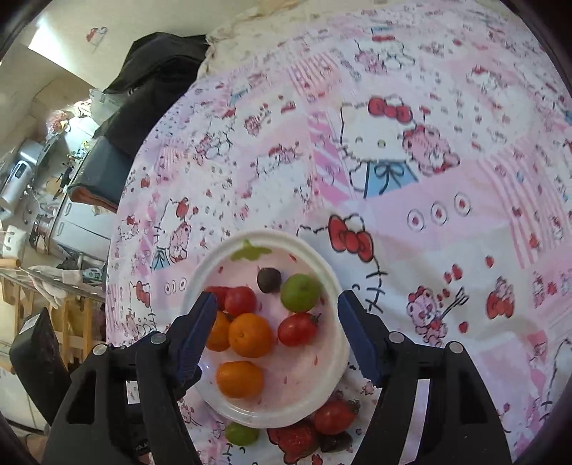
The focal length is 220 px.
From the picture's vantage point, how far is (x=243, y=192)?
0.268m

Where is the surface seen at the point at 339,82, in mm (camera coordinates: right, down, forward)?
(87, -216, 243)

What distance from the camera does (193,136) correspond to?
1.331 feet

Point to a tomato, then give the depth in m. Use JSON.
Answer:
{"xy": [334, 417], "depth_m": 0.119}

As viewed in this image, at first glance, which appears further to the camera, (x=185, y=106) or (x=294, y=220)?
(x=185, y=106)

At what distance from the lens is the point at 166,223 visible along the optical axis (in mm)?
345

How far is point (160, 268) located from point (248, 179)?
189mm

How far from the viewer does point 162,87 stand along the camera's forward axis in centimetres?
67.1

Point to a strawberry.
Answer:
(297, 442)

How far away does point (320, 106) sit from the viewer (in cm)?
25.2

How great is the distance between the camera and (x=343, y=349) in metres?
0.142

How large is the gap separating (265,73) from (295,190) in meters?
0.340

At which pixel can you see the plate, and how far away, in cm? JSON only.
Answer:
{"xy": [336, 379], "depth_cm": 13.4}

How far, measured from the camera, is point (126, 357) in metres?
0.062

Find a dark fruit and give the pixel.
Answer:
(336, 444)

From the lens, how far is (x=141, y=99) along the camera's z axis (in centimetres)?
56.8

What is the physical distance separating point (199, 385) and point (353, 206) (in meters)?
0.242

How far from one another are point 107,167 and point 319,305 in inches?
22.92

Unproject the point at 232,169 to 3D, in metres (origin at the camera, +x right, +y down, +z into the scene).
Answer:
(-0.065, -0.099, 0.304)

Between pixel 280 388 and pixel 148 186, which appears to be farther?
pixel 148 186

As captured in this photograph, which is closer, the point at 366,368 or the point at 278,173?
the point at 366,368
